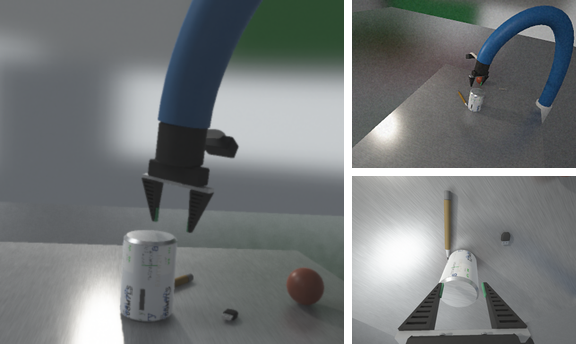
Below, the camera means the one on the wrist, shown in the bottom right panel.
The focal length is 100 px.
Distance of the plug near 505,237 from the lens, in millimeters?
216 mm.
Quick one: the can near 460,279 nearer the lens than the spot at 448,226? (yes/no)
Yes
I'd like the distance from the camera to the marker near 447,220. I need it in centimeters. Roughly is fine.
I'd estimate 20 cm.
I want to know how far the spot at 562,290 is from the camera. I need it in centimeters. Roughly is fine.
29 cm or so.
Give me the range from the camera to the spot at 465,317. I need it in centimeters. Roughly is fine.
It's roughly 39 cm from the lens.
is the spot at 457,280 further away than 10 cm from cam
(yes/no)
Yes
